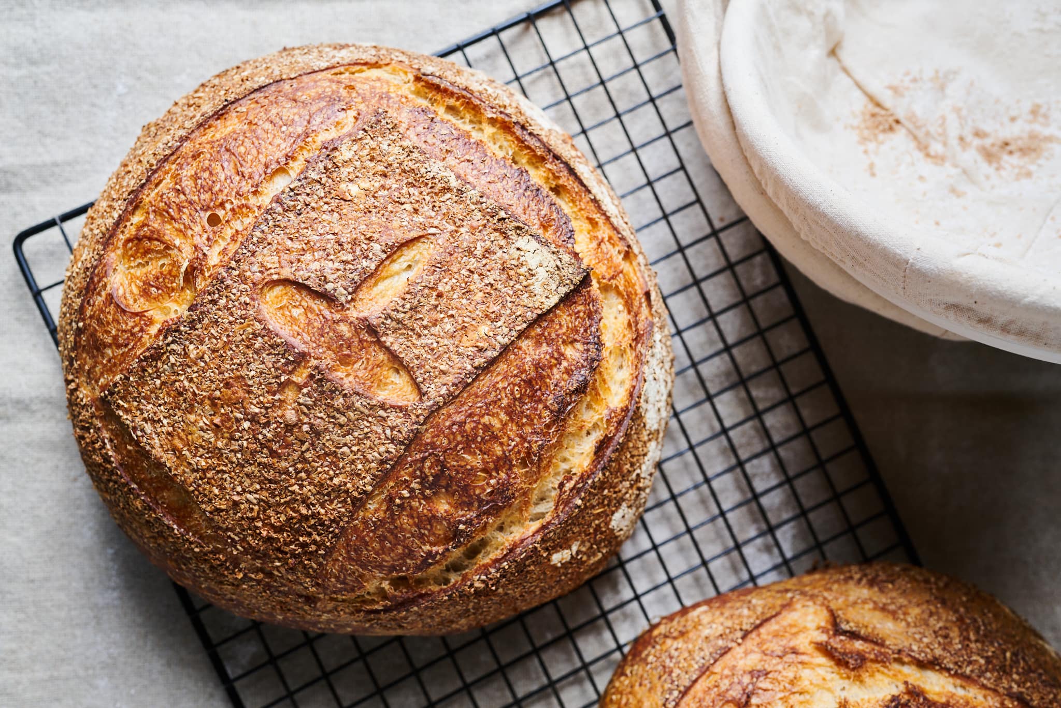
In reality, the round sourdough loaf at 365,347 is 9.3 in wide.
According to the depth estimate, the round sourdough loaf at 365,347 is 16.2 in from the camera.
